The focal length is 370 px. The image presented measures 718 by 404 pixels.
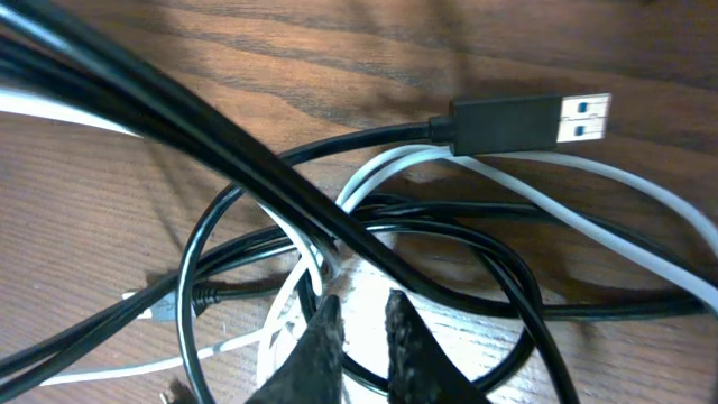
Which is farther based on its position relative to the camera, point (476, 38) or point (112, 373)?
point (112, 373)

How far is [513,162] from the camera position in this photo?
104mm

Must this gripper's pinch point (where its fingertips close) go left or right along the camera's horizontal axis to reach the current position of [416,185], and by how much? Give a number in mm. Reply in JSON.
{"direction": "right", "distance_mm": 19}

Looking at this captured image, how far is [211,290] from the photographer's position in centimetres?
13.7

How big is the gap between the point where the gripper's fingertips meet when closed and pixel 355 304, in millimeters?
30

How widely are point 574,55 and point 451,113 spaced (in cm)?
3.6

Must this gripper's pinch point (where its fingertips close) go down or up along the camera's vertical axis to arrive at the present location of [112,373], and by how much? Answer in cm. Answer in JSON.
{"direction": "down", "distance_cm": 4.5}

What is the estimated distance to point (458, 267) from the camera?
0.364 feet

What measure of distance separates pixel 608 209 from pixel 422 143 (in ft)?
0.17

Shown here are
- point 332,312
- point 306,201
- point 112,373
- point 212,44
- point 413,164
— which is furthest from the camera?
point 112,373

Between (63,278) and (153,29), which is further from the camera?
(63,278)

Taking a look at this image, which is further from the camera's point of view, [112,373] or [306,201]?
[112,373]

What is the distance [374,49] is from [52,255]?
18.1 centimetres

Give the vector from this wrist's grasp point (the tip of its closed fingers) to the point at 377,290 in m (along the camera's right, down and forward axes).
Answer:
(0.007, -0.005, 0.027)

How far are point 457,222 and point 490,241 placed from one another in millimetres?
11

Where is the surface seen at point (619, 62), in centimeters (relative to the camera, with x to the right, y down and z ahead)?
(6.9, -3.6, 9.4)

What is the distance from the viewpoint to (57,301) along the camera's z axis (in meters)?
0.18

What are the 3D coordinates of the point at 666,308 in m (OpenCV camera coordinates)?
(0.081, 0.028, 0.094)

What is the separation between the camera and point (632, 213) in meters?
0.10

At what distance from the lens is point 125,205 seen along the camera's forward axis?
156 mm

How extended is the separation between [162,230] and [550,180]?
14.5cm

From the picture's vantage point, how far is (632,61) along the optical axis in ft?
0.30

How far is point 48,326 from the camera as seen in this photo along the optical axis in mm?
182

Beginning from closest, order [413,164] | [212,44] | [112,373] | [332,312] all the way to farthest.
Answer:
1. [332,312]
2. [413,164]
3. [212,44]
4. [112,373]

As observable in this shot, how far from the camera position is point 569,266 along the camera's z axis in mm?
102

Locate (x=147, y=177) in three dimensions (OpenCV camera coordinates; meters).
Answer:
(-0.086, -0.009, 0.150)

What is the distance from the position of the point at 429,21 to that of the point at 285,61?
4.9 cm
